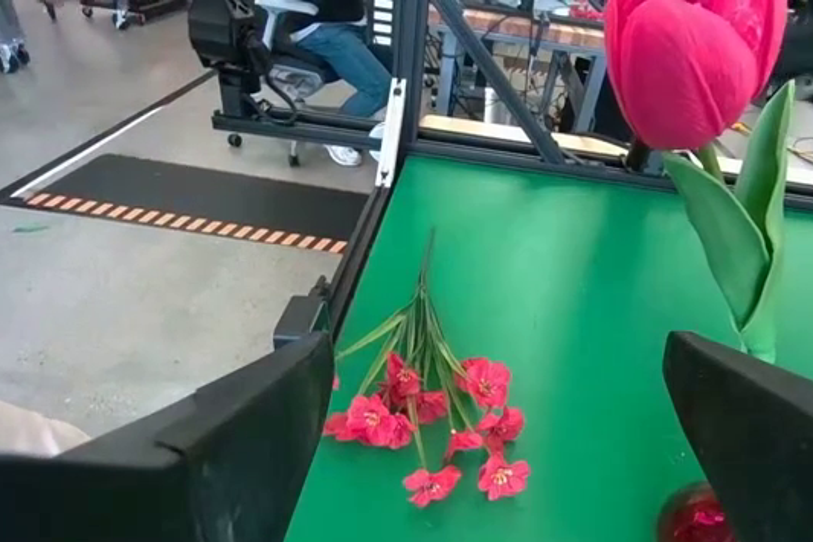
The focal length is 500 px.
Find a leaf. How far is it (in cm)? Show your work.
Position in the image: (731, 237)
Endpoints: (701, 240), (750, 218)
Apparent span = sqrt((750 - 701)^2 + (240 - 218)^2) = 54 px
Actual span ≈ 1.6 cm
Depth = focal length * actual span / apparent span = 500 * 1.6 / 54 = 14.8 cm
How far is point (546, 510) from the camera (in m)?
0.323
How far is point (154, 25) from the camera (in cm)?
442.5
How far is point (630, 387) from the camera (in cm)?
42.0
